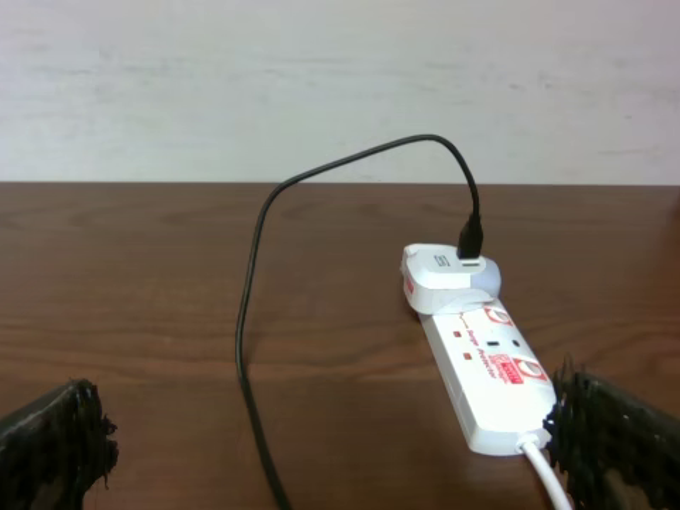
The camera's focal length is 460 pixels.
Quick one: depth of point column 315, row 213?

53.4 cm

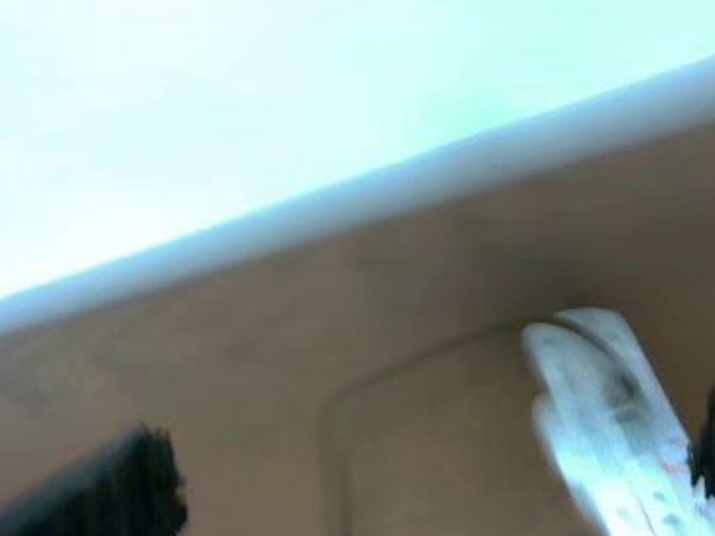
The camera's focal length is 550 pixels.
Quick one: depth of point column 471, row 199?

46.8 cm

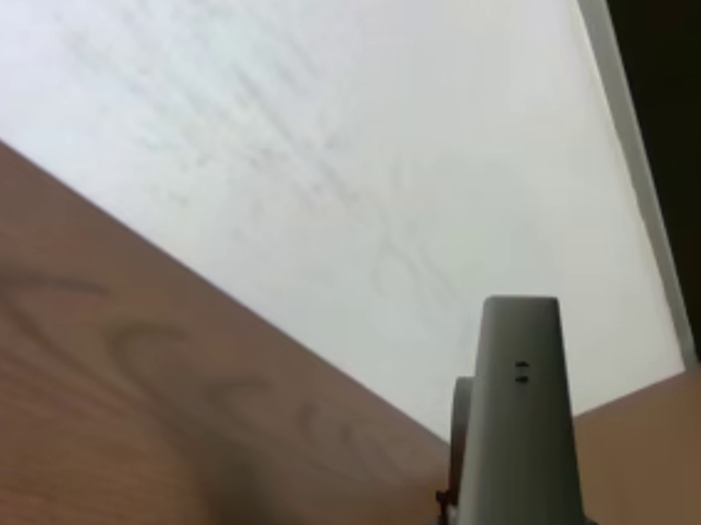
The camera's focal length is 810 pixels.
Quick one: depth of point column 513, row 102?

58.9 cm

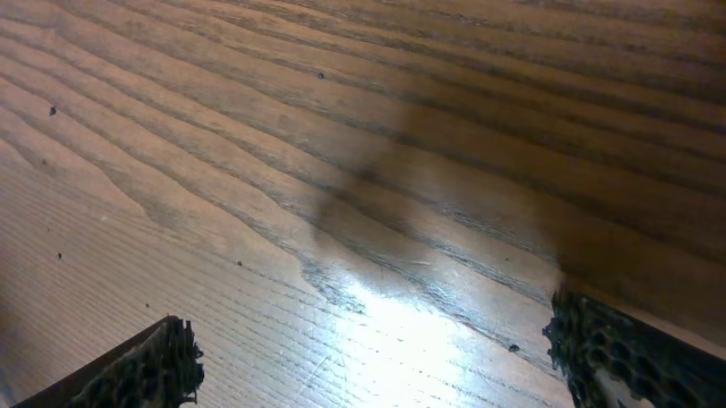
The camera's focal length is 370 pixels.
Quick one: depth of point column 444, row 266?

11.4 cm

